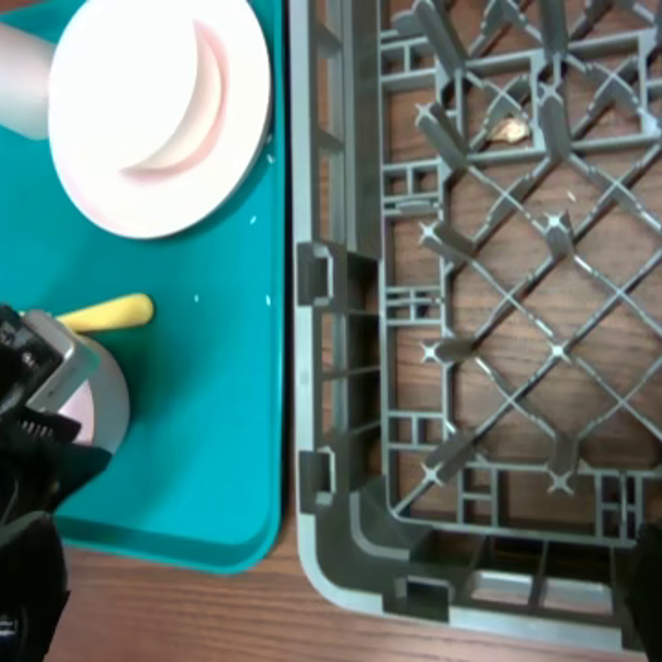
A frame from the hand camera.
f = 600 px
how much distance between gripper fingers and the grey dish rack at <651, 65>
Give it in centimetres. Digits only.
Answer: 30.7
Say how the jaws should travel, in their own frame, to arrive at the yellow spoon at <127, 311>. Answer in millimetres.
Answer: left 155, down 92, forward 312
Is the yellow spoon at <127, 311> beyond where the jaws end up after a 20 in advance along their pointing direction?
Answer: no
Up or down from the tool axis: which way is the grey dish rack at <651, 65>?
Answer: up
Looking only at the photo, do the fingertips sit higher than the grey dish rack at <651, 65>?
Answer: no
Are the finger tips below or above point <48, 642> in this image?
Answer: above
